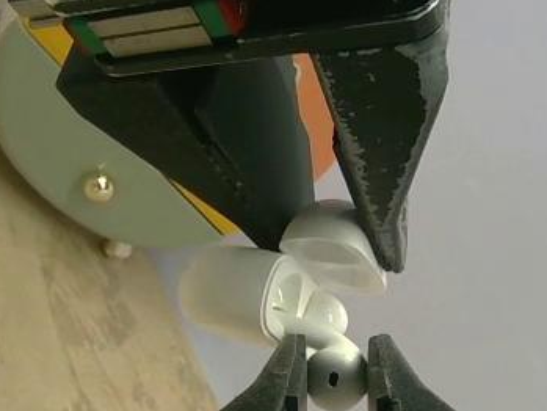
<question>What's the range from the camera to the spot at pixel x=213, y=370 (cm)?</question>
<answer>Approximately 59.7 centimeters.</answer>
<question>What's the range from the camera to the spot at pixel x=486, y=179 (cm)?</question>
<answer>Approximately 55.4 centimeters.</answer>
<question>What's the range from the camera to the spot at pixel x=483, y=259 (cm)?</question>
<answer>Approximately 54.9 centimeters.</answer>
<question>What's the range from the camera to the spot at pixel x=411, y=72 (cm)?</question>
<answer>Approximately 9.9 centimeters.</answer>
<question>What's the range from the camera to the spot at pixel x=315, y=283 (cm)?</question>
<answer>Approximately 15.8 centimeters.</answer>
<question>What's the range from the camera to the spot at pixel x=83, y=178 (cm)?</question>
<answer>Approximately 44.8 centimeters.</answer>
